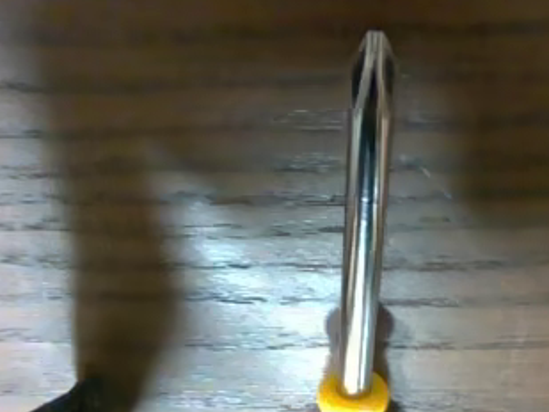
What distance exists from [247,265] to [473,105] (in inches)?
1.54

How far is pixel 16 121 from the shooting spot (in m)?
0.08

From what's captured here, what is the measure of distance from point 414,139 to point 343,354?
0.03m

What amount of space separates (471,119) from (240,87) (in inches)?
1.14

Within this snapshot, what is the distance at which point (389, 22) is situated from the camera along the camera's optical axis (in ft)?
0.22

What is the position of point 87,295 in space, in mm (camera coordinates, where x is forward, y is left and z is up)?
(92, 27, -14)

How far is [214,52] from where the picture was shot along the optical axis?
0.234 ft

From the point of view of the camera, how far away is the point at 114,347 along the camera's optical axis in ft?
0.32

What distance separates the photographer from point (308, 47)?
6.9cm

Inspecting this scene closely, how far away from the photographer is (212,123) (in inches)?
2.98

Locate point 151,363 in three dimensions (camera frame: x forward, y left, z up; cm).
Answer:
(9.8, 1.9, -2.6)

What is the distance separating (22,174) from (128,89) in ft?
0.07

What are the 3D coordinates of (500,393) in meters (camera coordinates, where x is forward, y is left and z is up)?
(0.091, -0.038, -0.032)

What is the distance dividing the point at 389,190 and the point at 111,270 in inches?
1.68

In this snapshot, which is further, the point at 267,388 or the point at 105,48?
the point at 267,388

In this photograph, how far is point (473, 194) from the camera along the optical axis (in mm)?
75

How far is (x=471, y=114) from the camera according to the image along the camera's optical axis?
0.07 m

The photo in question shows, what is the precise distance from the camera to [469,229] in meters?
0.08

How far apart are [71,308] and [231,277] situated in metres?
0.03

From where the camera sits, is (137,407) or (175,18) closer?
(175,18)

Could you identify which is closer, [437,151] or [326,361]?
[437,151]
